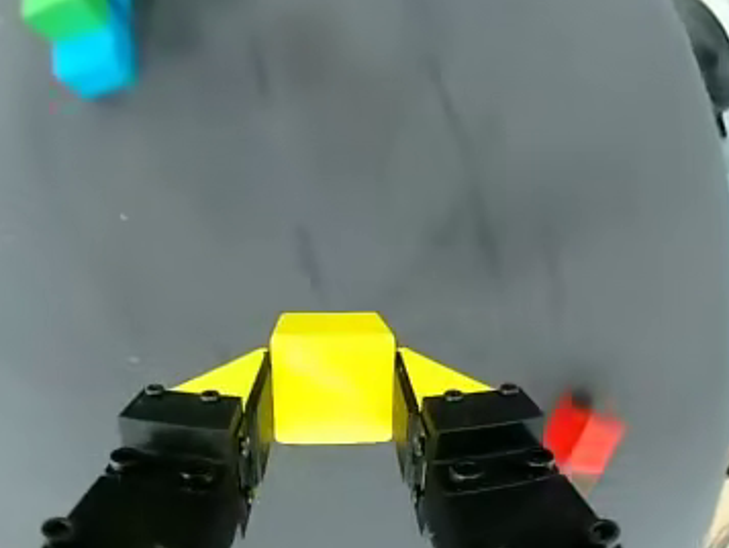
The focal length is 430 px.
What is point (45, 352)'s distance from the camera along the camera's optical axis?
0.580ft

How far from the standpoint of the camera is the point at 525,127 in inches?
7.90

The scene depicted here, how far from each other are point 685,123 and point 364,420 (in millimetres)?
274

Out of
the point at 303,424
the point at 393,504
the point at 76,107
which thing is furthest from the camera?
the point at 393,504

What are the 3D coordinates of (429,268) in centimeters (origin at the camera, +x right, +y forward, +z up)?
(3.0, 20.0, 0.2)

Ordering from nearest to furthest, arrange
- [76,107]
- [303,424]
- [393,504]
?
1. [303,424]
2. [76,107]
3. [393,504]

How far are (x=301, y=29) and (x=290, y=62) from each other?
0.72 inches

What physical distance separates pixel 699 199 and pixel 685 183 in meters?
0.019

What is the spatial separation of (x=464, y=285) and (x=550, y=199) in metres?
0.064

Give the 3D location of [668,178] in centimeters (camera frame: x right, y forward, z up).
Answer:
(19.2, 21.8, 5.0)

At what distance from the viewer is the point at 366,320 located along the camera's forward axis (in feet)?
0.406

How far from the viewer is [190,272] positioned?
0.606 feet

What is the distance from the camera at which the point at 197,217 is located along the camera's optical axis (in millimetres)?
183

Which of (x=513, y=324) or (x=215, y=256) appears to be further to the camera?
(x=513, y=324)

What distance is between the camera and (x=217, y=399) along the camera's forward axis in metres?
0.076

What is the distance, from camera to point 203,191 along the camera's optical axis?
18.2cm

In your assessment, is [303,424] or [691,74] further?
[691,74]

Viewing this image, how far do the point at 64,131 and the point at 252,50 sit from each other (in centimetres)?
10.5

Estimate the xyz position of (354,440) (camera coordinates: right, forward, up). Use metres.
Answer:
(-0.002, 0.108, -0.044)

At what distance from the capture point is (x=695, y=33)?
2.153 feet

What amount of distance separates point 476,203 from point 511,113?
0.051 m

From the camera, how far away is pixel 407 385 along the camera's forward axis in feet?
0.318
